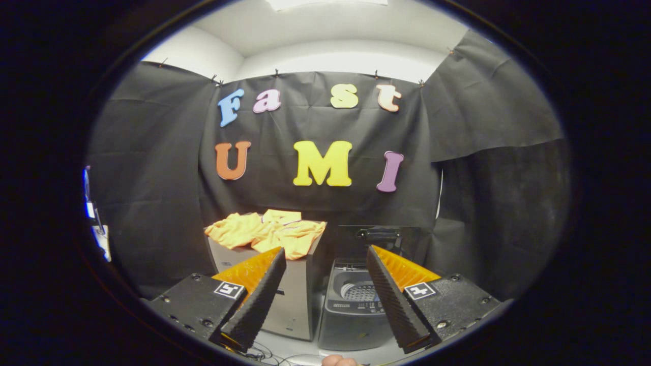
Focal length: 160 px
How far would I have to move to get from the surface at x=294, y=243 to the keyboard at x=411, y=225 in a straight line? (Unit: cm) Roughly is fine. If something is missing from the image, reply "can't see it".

can't see it

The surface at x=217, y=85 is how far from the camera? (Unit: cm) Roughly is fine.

The surface at x=217, y=85 sits about 91 cm away.

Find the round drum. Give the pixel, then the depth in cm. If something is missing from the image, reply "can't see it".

x=360, y=292, 48 cm

